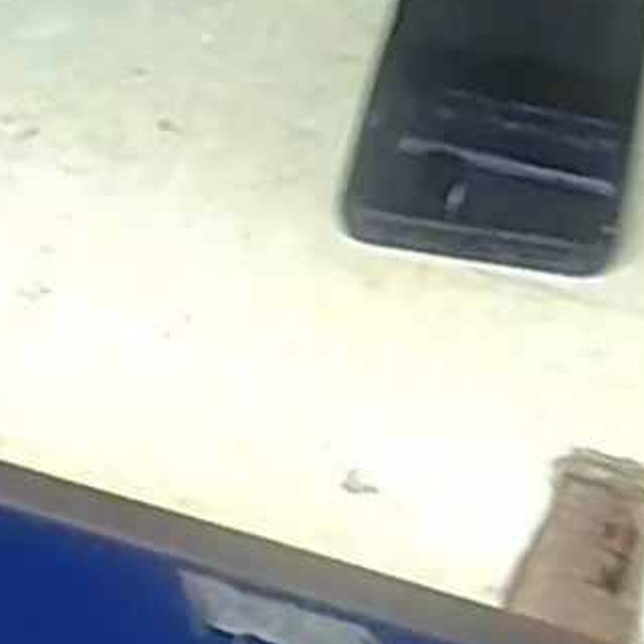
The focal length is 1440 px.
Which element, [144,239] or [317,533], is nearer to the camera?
[317,533]

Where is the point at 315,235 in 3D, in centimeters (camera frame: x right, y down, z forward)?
(-0.2, -2.4, 40.1)

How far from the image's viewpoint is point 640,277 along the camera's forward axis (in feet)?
1.27

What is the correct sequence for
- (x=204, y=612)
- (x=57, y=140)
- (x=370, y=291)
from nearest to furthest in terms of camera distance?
(x=204, y=612), (x=370, y=291), (x=57, y=140)

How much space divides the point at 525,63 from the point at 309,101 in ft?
0.21

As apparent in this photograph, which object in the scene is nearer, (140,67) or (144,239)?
(144,239)

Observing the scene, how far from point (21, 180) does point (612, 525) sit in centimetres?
19.1

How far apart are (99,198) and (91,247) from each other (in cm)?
1.8

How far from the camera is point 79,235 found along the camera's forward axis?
401mm

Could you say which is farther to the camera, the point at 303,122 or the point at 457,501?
the point at 303,122

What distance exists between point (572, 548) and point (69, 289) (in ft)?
0.49

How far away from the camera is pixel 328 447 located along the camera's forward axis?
1.160 feet

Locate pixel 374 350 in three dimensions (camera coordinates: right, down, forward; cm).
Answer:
(1.4, 0.7, 37.3)

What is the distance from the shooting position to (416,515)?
13.39 inches

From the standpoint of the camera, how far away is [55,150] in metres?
0.42

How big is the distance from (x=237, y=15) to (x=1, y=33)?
75 mm

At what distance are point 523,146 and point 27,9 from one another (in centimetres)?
17.1

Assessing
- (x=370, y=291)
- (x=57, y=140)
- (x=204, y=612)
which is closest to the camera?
(x=204, y=612)

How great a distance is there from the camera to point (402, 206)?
393mm

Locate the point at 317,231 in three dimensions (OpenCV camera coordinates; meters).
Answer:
(-0.001, -0.025, 0.401)

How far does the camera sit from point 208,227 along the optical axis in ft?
1.32

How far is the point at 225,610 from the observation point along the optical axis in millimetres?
331

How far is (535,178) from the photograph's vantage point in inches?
15.91
